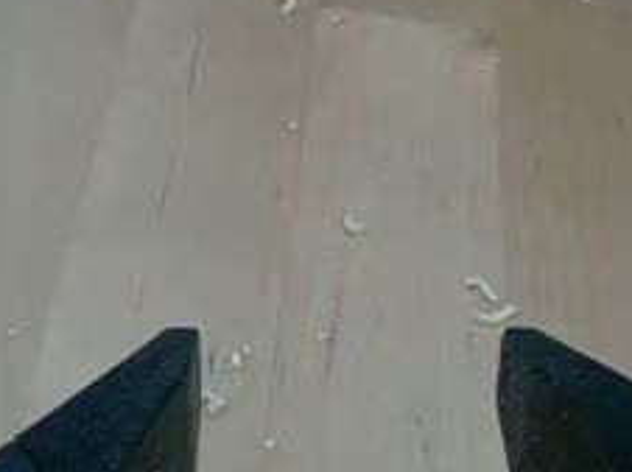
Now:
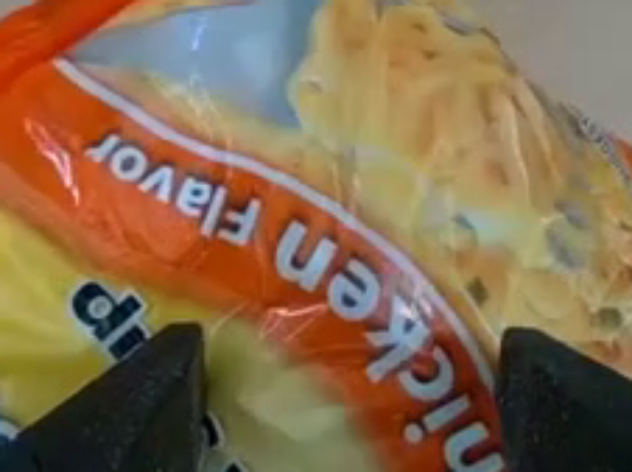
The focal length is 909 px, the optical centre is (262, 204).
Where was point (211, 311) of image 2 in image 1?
out of view
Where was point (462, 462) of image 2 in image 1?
out of view
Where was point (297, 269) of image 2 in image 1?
out of view
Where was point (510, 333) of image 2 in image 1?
on the gripper
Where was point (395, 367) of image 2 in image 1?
out of view
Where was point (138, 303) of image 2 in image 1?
out of view
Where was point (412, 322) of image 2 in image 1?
out of view
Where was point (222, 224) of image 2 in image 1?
out of view
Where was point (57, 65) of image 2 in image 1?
out of view
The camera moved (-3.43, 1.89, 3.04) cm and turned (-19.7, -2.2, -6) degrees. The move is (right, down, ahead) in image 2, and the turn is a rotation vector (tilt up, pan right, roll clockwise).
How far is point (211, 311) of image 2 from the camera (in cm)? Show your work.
Match in image 1: out of view, so can't triangulate
Estimated depth ≈ 11.2 cm
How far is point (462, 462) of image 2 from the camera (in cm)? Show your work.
Match in image 1: out of view, so can't triangulate
Estimated depth ≈ 10.8 cm
